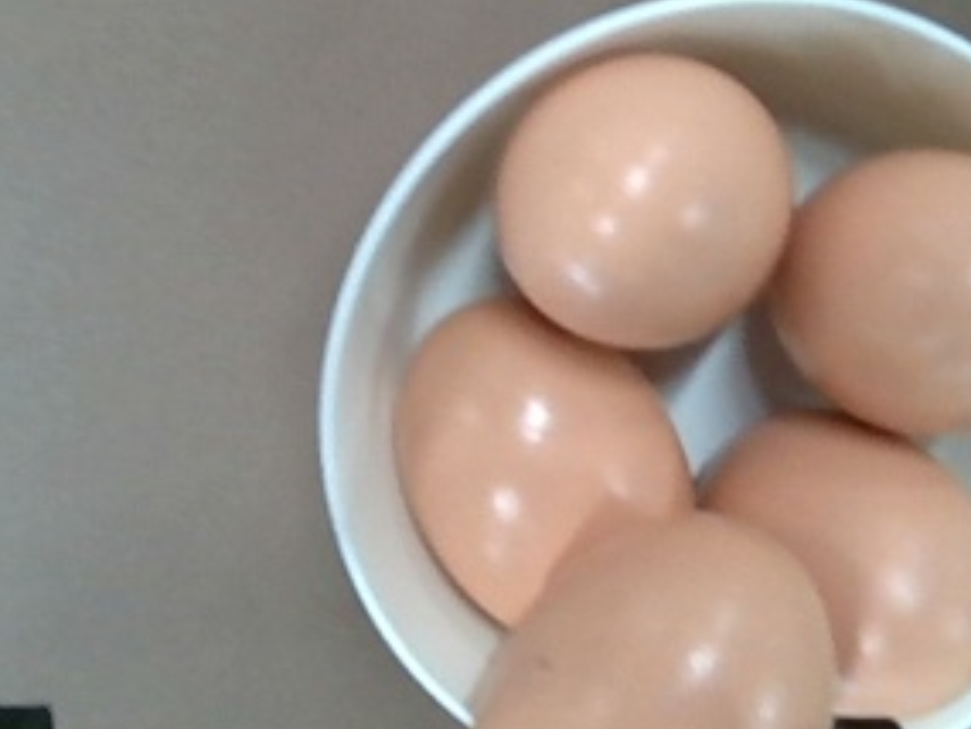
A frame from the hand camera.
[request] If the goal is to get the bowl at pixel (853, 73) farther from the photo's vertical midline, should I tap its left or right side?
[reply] Left.
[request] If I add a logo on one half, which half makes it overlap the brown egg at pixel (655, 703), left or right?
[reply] Right.
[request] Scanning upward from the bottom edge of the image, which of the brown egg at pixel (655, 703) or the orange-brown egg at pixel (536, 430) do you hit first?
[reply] The brown egg.
